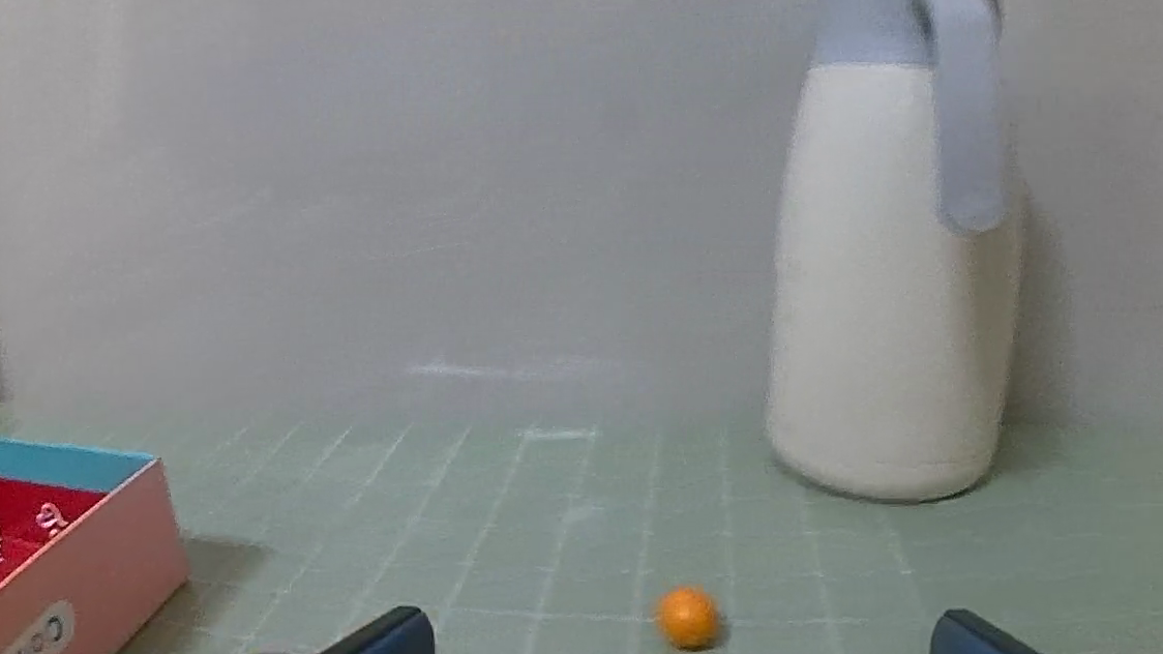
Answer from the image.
In the wrist camera image, does the small orange fruit at [686, 619] need to be moved right or left to be at the box at [32, 611]?
Answer:
Left.
Is the small orange fruit at [686, 619] too wide for gripper fingers that max out at 5cm? Answer yes or no.
Answer:
No.
